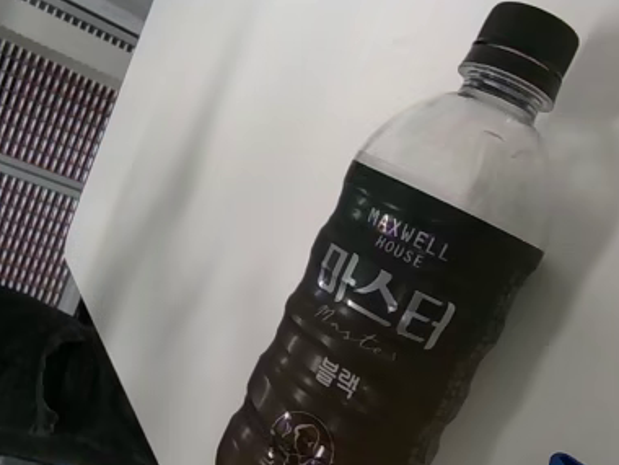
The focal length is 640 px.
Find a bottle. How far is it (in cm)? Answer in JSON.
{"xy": [424, 252], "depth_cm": 18.4}
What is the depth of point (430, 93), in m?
0.296
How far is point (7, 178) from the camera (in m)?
3.155
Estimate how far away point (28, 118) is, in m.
3.081
